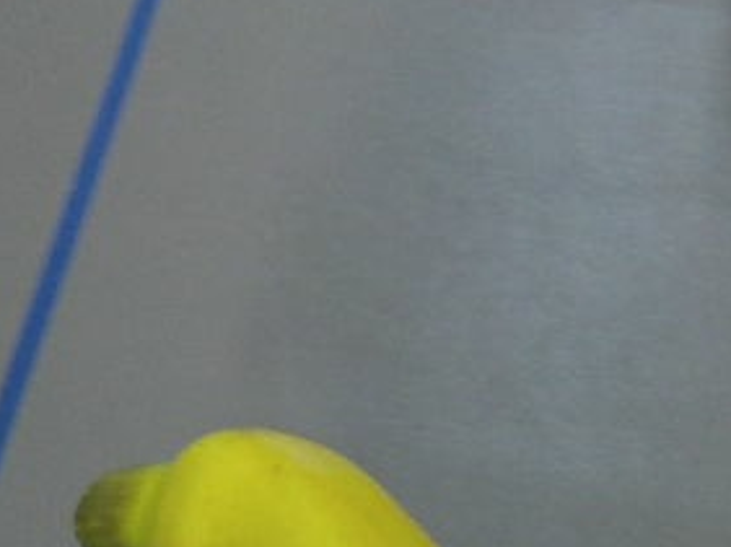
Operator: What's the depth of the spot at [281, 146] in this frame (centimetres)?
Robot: Estimated at 49.8 cm.
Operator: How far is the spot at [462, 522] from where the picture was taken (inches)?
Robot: That's 16.9 in.
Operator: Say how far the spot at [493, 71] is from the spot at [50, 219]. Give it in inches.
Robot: Close to 7.6 in.
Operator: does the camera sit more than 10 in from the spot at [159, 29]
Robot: Yes
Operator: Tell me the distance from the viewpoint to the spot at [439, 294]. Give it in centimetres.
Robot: 46.8 cm, roughly.
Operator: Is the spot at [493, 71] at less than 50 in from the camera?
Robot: Yes
